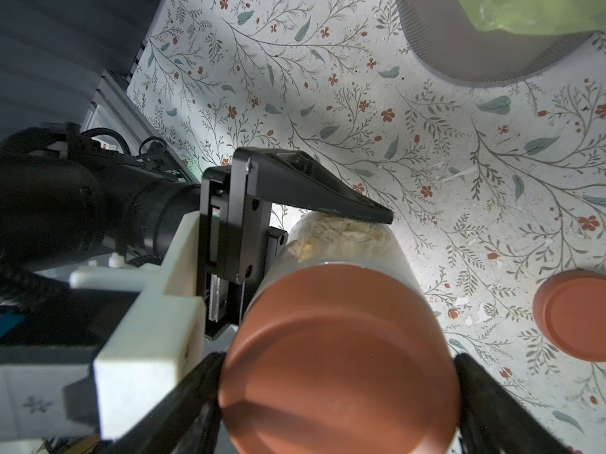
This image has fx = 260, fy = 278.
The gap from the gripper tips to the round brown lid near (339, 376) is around 0.018 m.
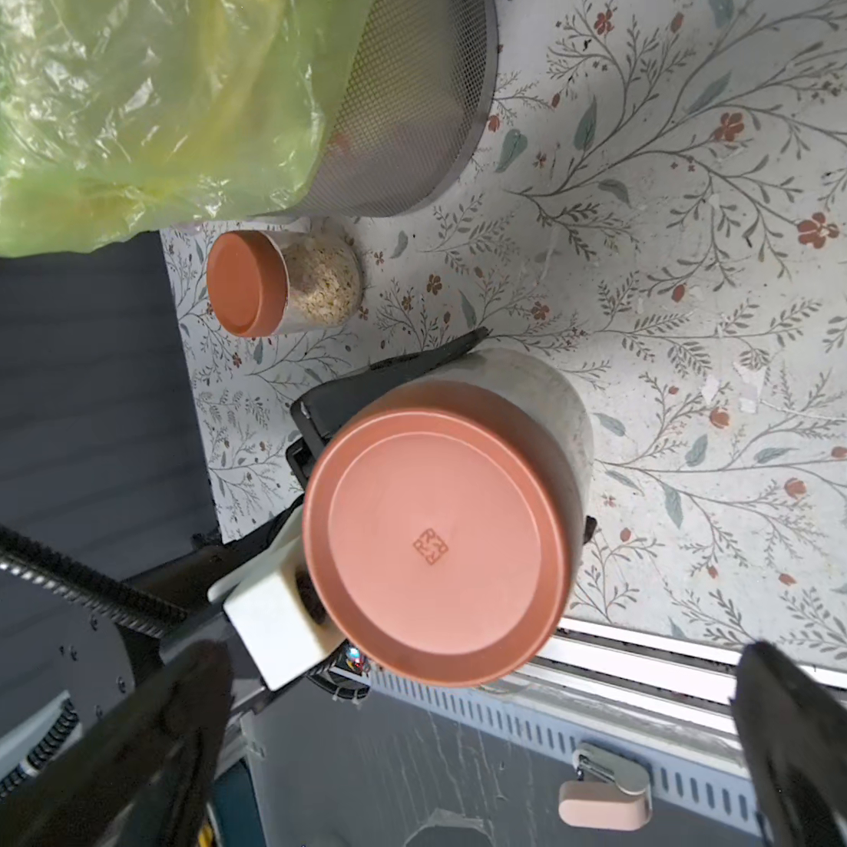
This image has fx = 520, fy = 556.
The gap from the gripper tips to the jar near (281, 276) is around 0.387 m.
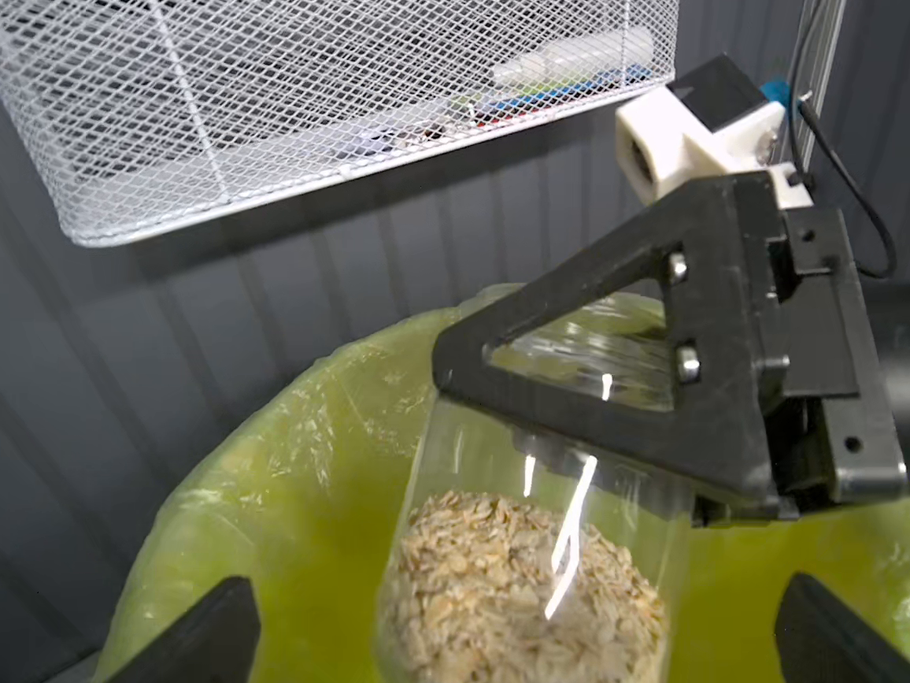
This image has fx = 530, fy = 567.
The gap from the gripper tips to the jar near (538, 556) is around 0.028 m.
